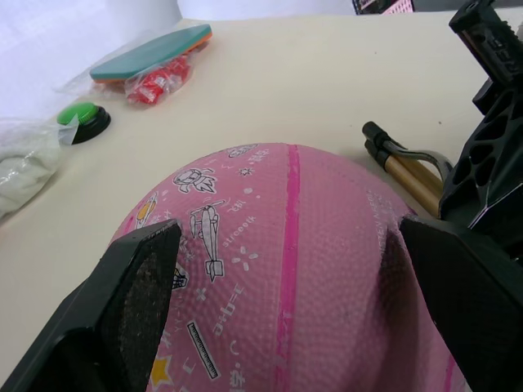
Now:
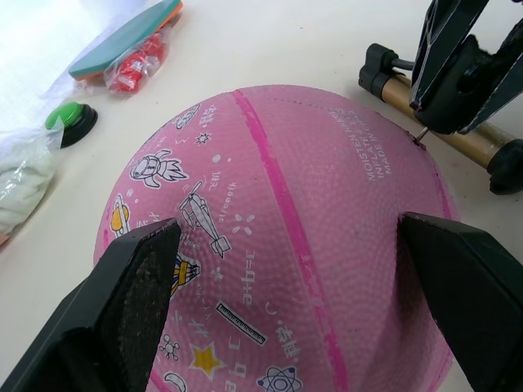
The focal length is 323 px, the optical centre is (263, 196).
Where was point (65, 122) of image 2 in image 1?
[79, 120]
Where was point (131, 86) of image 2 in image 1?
[151, 100]
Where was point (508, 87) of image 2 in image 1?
moved
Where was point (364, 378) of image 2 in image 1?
out of view
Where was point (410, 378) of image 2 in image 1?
out of view
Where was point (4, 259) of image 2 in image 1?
out of view
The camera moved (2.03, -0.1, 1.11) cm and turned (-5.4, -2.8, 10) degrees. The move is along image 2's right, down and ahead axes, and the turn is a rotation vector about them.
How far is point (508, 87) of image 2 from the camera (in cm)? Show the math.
Match in image 1: it moved, so can't triangulate
Estimated depth ≈ 9.6 cm
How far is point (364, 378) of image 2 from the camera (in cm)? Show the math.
Match in image 1: out of view, so can't triangulate
Estimated depth ≈ 8.5 cm
